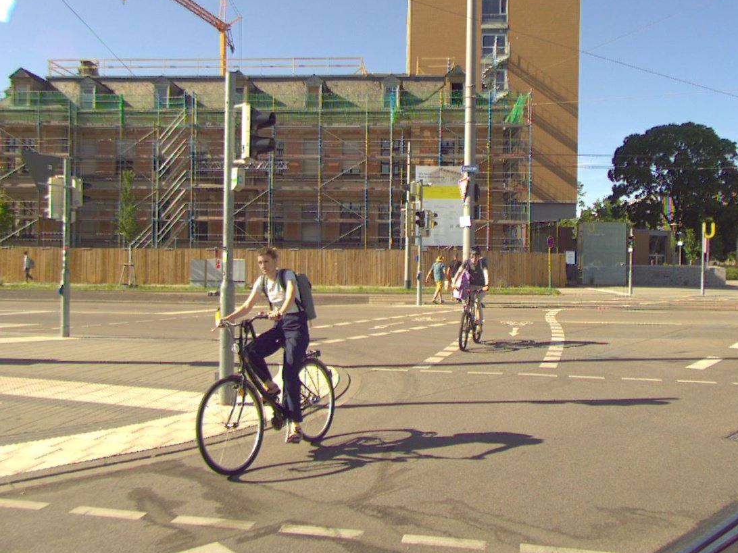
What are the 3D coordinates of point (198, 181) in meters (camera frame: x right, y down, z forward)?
(-11.47, -6.14, 44.83)

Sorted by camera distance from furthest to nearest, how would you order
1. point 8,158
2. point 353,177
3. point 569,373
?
point 8,158
point 353,177
point 569,373

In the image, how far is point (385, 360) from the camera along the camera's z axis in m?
10.8

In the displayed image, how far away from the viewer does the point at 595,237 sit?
1801 inches

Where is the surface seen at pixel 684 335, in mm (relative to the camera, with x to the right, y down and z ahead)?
(6279, 1131, 13497)

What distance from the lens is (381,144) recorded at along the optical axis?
4447 cm

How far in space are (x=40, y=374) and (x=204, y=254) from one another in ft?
101

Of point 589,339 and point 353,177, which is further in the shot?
point 353,177

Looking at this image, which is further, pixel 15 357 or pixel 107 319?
pixel 107 319

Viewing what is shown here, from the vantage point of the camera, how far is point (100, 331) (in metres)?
14.7

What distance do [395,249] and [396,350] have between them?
26849mm

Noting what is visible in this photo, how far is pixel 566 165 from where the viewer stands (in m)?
70.3

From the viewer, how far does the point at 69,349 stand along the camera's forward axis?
36.6ft

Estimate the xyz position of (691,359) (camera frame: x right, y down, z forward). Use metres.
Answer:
(5.02, 1.25, 10.59)

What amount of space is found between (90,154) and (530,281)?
2955 cm

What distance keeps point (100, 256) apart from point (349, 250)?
48.2 feet

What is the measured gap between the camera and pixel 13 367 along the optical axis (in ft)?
29.6

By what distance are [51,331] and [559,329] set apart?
36.5ft

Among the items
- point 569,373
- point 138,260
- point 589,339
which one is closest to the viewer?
point 569,373

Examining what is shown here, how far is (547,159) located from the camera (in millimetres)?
70431

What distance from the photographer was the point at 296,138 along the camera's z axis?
44483 millimetres

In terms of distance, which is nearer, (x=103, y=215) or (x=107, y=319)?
(x=107, y=319)

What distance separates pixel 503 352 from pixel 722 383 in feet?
11.9
